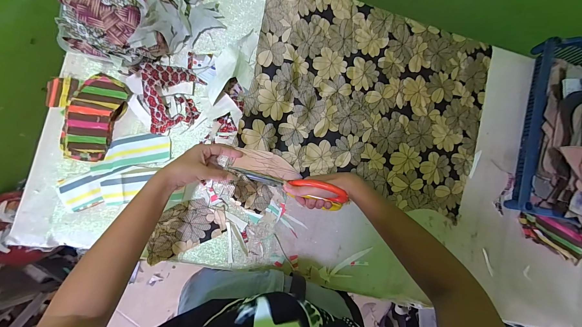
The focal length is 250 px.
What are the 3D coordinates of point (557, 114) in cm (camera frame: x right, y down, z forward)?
(55.8, -10.3, 52.0)

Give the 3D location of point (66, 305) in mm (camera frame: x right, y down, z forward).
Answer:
(-238, 151, 262)

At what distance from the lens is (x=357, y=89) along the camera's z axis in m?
0.520

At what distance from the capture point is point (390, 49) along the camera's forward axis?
533mm

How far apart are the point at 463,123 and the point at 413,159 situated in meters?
0.146

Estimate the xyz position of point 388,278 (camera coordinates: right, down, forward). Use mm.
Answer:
(203, 238, 515)

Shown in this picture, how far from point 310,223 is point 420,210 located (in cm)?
24.0

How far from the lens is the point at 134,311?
42.37 inches

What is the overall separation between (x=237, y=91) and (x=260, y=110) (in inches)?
2.42

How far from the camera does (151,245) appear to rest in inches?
17.52

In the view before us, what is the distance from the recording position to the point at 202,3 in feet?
1.579

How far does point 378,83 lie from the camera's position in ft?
1.721

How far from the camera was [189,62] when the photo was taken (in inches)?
18.56

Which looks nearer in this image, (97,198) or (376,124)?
(97,198)

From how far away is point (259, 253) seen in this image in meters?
0.478

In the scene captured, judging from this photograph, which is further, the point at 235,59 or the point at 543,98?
the point at 543,98

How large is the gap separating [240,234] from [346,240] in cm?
21.4

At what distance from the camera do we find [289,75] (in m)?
0.492

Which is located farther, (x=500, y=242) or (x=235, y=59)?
(x=500, y=242)

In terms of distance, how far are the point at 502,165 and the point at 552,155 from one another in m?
0.083

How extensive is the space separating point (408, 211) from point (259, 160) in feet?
1.092
